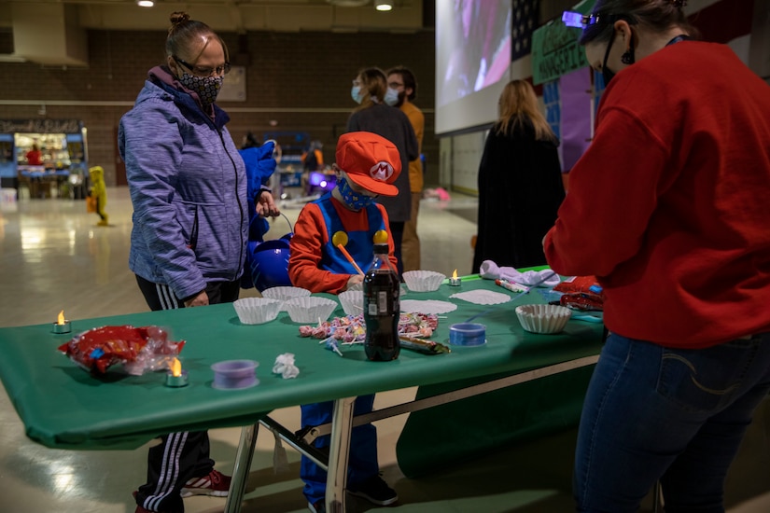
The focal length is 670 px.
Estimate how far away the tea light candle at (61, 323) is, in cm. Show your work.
Edges: (61, 309), (61, 334)
Real size ≈ 5.9 cm
Size in the image = 334 - 309 = 25 px
Distance from the camera = focal length * real size / size in the image = 670 * 5.9 / 25 = 158.1 cm
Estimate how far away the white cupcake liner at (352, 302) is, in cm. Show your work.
Edges: (350, 290), (350, 315)
Real size ≈ 6.9 cm
Size in the image = 315 - 290 = 25 px
Distance from the camera = focal length * real size / size in the image = 670 * 6.9 / 25 = 184.9 cm
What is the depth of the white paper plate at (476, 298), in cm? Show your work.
Edges: (449, 297), (511, 297)
Real size ≈ 19.0 cm
Size in the image = 511 - 449 = 62 px
Distance from the camera = focal length * real size / size in the image = 670 * 19.0 / 62 = 205.3 cm
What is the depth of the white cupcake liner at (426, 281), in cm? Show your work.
Edges: (403, 277), (445, 277)
Real size ≈ 13.5 cm
Size in the image = 445 - 403 = 42 px
Distance from the camera = focal length * real size / size in the image = 670 * 13.5 / 42 = 215.4 cm
